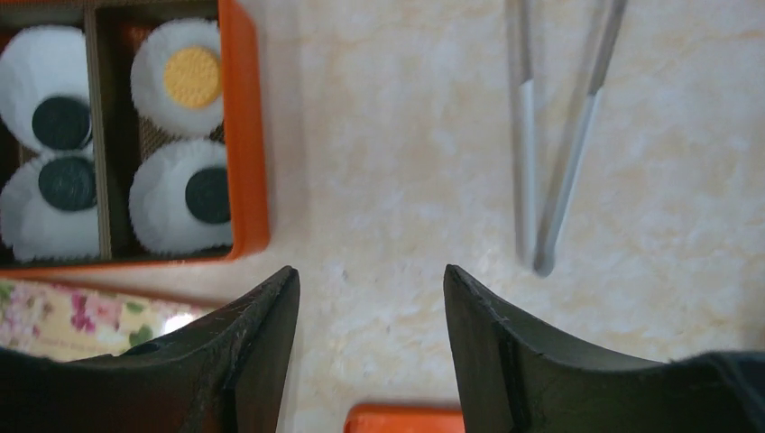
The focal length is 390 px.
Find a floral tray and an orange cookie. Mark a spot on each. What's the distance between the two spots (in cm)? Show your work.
Floral tray: at (65, 322), depth ≈ 32.6 cm
Orange cookie: at (192, 67), depth ≈ 30.8 cm
Gap in the image plane ≈ 23.9 cm
Depth gap = 32.6 − 30.8 = 1.8 cm
Total distance = √(gap in the image plane² + depth gap²) = √(23.9² + 1.8²) = 24.0 cm
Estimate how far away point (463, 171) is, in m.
0.313
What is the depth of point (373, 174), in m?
0.316
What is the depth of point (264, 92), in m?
0.320
